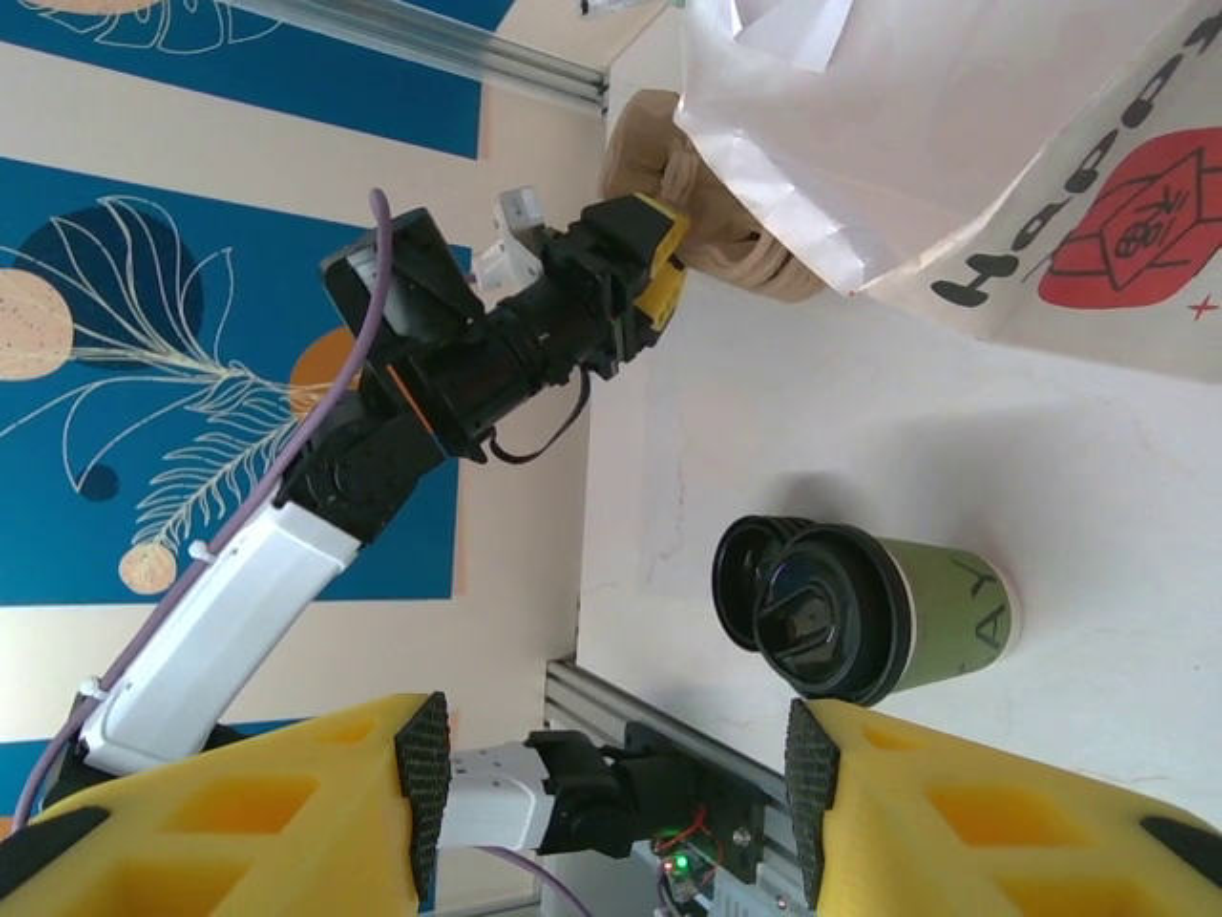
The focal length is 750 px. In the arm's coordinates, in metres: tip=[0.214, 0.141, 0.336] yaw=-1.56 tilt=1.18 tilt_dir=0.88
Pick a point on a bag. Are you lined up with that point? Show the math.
Bag: pixel (1072, 249)
Going straight down, the gripper lands: right of the picture
Offset right in the picture ≈ -0.003 m
Offset up in the picture ≈ 0.092 m
Picture right, in the arm's axes = (cos(yaw), sin(yaw)) = (cos(-1.56), sin(-1.56)) = (0.011, -1.000)
Picture up, in the arm's axes = (-sin(yaw), cos(yaw)) = (1.000, 0.011)
Move = offset right × picture right + offset up × picture up = -0.003 × (0.011, -1.000) + 0.092 × (1.000, 0.011) = (0.092, 0.004) m
Target = tip + move = (0.214, 0.141) + (0.092, 0.004) = (0.306, 0.145) m
Length of the move = √(0.092² + 0.004²) = 0.092 m
Lined up (within 0.02 m)? 0.092 ≥ 0.02, so no
